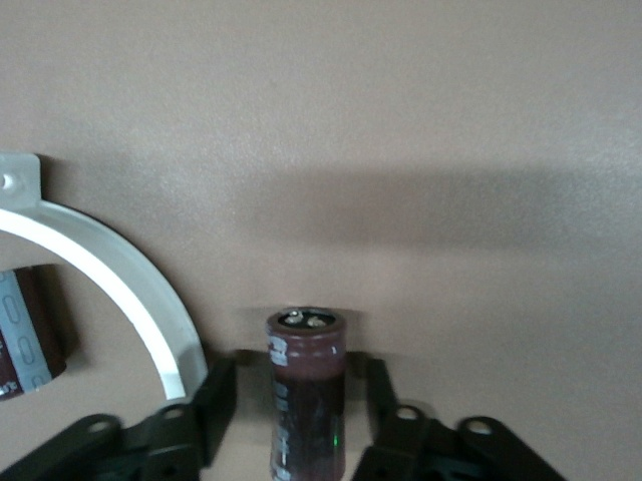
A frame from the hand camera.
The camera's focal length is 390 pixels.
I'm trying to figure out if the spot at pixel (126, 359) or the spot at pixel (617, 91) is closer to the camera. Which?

The spot at pixel (617, 91).

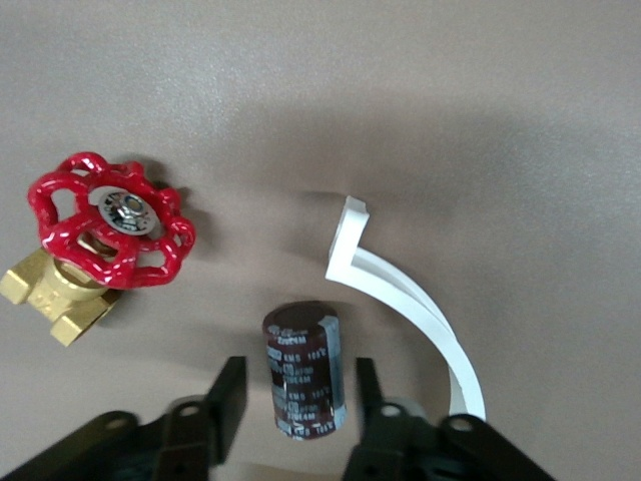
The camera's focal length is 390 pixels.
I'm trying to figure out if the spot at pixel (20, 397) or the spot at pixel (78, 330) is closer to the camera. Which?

The spot at pixel (78, 330).

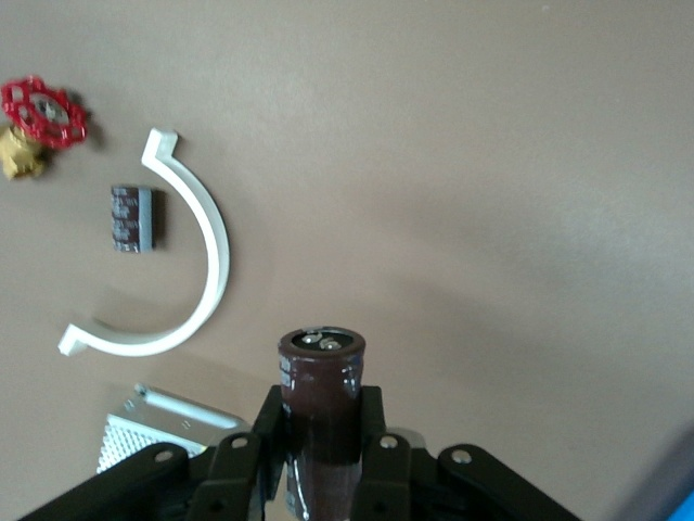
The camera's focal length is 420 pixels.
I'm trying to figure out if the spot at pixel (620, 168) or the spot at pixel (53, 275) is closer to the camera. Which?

The spot at pixel (620, 168).

